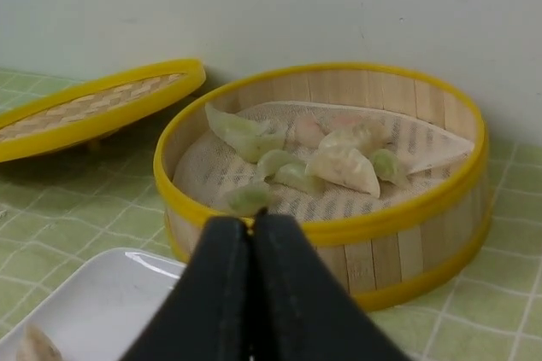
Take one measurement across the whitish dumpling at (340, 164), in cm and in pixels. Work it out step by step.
True size ≈ 5.1 cm
Edge pixels: (315, 156), (376, 176)
Size in pixels = √((376 − 315)² + (176 − 156)²) = 64 px
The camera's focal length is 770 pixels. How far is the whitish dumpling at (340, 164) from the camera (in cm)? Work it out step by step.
Depth = focal length × true size / size in pixels = 770 × 5.1 / 64 = 61.4 cm
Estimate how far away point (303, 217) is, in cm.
57.4
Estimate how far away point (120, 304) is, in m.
0.563
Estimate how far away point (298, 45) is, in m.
0.765
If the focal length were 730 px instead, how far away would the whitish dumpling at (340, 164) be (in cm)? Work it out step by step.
Depth = focal length × true size / size in pixels = 730 × 5.1 / 64 = 58.2 cm
